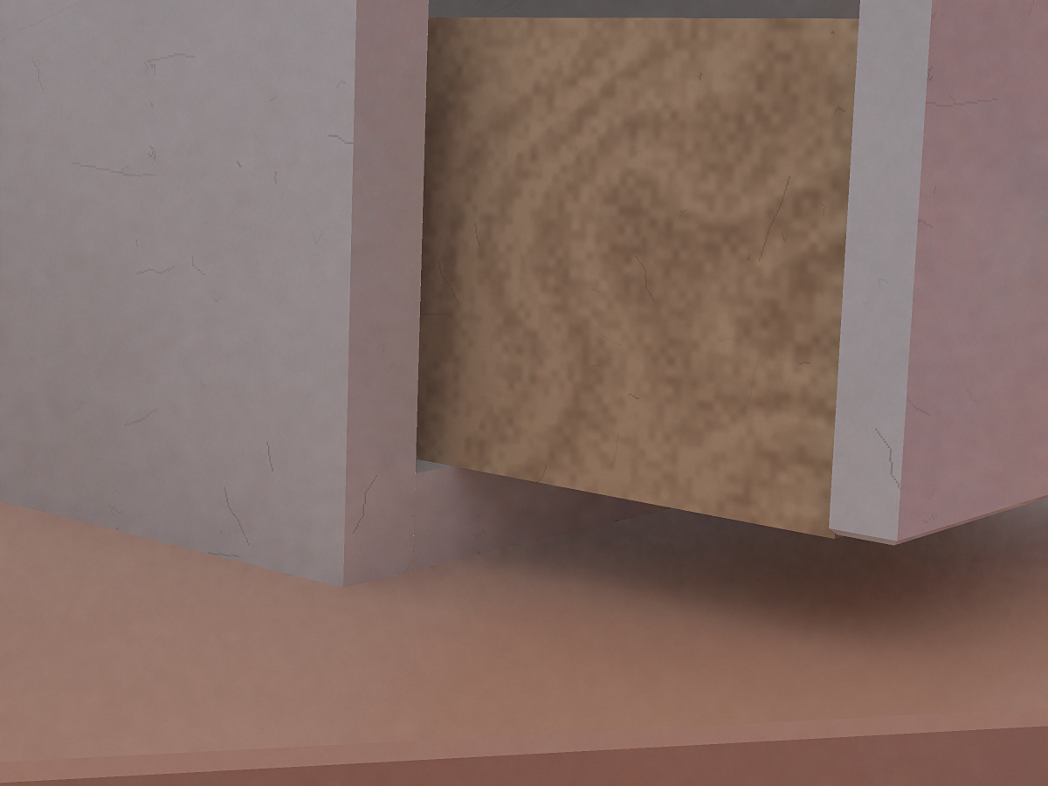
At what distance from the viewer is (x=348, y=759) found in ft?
0.85

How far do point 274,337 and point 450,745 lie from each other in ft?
0.35

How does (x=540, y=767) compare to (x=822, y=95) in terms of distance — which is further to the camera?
(x=822, y=95)

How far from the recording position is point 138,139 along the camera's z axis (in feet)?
1.20

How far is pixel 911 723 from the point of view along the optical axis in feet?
0.92

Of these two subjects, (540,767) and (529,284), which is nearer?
(540,767)

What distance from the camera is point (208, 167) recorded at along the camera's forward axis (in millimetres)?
353

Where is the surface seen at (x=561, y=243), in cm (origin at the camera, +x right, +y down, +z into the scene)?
(0.7, -2.6, 34.0)

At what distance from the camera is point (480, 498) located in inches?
14.49

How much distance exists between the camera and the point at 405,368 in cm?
34.7

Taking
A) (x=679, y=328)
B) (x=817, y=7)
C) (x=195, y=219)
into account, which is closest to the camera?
(x=679, y=328)

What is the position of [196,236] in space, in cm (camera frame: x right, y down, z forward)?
(-5.9, -2.8, 35.7)

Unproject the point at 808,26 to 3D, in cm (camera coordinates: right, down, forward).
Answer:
(4.4, -5.7, 30.6)

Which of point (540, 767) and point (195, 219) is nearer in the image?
point (540, 767)

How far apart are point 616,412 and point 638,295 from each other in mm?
21

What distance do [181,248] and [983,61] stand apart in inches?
5.76

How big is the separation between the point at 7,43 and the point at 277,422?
0.10 metres

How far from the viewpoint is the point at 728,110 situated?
31.6cm

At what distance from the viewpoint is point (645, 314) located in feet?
1.08

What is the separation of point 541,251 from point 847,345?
0.06m

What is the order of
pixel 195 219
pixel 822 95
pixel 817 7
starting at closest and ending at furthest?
pixel 822 95
pixel 195 219
pixel 817 7

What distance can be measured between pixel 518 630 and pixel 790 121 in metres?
0.09

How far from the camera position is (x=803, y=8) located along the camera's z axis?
0.54 metres
